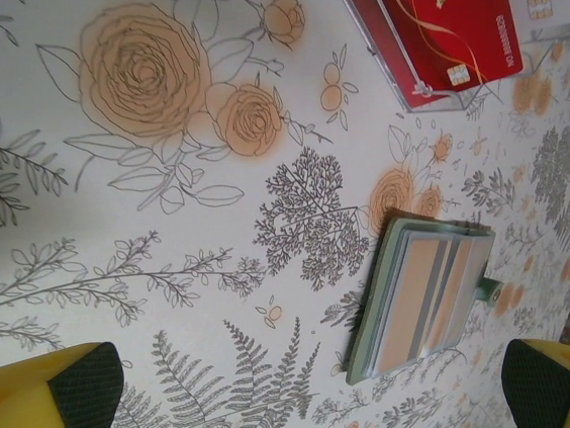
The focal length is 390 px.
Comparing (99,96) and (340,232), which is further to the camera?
(340,232)

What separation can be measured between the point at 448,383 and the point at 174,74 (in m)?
0.361

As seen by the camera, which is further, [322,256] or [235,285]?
[322,256]

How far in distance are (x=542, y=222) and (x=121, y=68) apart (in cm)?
44.1

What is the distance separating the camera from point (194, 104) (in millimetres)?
135

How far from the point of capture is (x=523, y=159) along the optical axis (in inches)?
12.96

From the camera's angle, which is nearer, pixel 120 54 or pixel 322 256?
pixel 120 54

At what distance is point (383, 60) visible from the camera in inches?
7.26

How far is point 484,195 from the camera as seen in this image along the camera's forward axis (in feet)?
0.983

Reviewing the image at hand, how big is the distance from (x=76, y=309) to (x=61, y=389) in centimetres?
5.9

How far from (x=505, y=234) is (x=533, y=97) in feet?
0.396

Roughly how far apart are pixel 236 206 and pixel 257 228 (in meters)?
0.015

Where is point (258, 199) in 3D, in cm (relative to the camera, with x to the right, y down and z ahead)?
(-1.1, -0.6, 16.3)

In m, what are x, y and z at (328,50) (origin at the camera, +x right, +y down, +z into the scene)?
(0.019, -0.069, 0.165)

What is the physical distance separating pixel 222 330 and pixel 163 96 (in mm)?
98

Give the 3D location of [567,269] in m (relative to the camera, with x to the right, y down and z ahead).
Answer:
(0.406, 0.080, 0.542)

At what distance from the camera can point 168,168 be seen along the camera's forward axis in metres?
0.135

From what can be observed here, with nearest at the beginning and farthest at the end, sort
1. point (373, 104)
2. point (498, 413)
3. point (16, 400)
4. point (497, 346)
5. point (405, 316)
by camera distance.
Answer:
point (16, 400), point (373, 104), point (405, 316), point (497, 346), point (498, 413)

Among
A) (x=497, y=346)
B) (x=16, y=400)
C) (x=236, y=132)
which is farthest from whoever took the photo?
(x=497, y=346)

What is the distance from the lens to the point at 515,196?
34.2 cm

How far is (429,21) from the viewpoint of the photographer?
6.41 inches

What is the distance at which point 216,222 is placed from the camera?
15.3 cm

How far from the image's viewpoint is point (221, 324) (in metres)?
0.169
